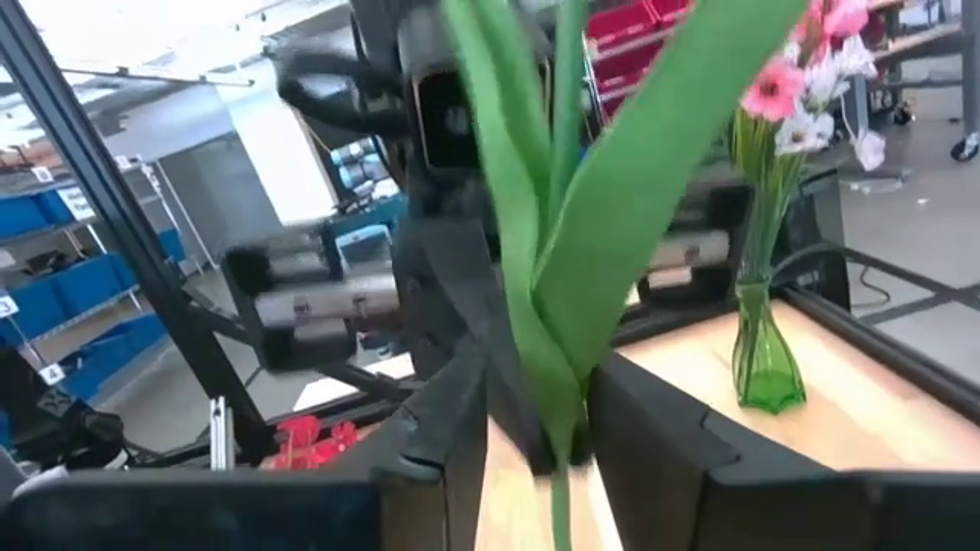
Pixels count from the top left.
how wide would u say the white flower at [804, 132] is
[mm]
41 millimetres.
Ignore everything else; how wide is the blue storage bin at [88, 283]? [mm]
281 millimetres.
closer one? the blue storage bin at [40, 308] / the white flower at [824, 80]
The white flower.
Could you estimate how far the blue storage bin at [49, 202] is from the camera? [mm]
3016 millimetres.
